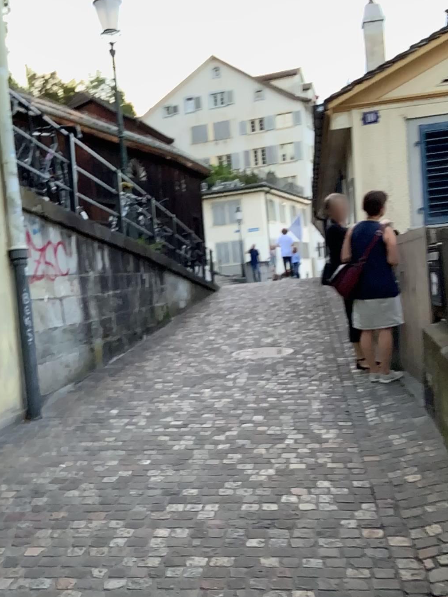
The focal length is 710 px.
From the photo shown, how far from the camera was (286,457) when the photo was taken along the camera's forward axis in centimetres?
438

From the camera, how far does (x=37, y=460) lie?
4623mm

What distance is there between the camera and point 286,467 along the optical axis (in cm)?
419

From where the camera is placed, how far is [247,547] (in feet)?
10.3

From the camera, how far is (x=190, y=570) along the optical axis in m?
2.94

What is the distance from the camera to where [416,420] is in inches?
190

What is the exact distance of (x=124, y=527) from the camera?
344 centimetres

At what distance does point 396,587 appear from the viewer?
8.86 feet
